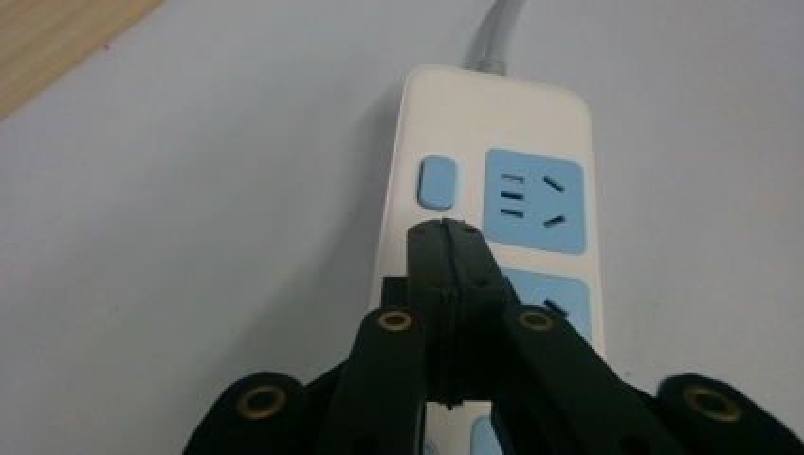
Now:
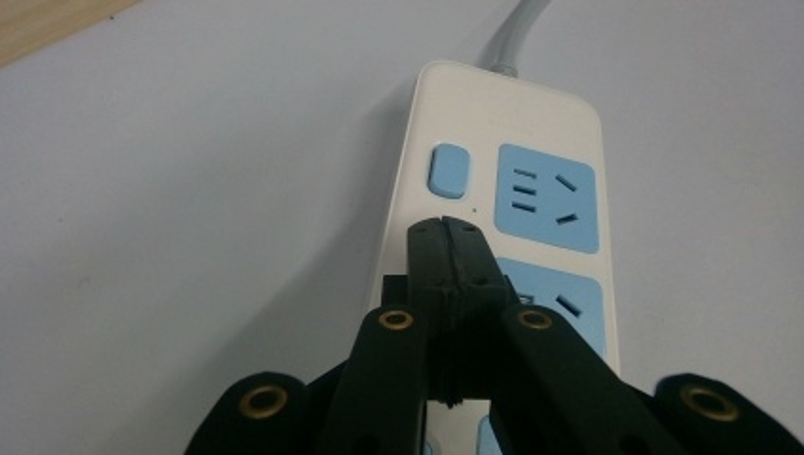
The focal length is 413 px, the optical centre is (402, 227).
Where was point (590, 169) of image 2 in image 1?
[579, 167]
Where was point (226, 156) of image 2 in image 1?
[226, 176]
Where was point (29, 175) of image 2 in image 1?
[47, 210]
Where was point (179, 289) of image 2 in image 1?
[193, 308]
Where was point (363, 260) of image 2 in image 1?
[362, 268]
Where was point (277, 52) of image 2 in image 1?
[267, 63]
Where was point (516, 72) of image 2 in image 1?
[505, 67]
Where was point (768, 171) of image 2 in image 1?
[773, 144]
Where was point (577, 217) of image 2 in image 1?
[564, 218]
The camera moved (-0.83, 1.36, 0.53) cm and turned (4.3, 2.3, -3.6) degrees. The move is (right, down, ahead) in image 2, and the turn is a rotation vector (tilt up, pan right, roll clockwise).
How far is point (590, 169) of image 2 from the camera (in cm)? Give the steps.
In image 1: (579, 167)
Lens distortion: small
Without the rotation = (579, 167) rotated by (-4.3, -2.3, 3.6) degrees = (561, 209)
Disparity in y = 209 - 169 = 40 px
Pixels from centre = 209 - 227 = -18 px
Depth = (focal length × move down - pixels from centre × move ahead) / disparity = (413 × 1.36 - (-18) × 0.53) / 40 = (561.68 - (-9.54)) / 40 = 571.22 / 40 = 14.3 cm
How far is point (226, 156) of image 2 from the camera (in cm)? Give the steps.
In image 1: (226, 176)
Lens distortion: small
Without the rotation = (226, 176) rotated by (-4.3, -2.3, 3.6) degrees = (210, 195)
Disparity in y = 195 - 156 = 39 px
Pixels from centre = 195 - 227 = -32 px
Depth = (focal length × move down - pixels from centre × move ahead) / disparity = (413 × 1.36 - (-32) × 0.53) / 39 = (561.68 - (-16.96)) / 39 = 578.64 / 39 = 14.8 cm
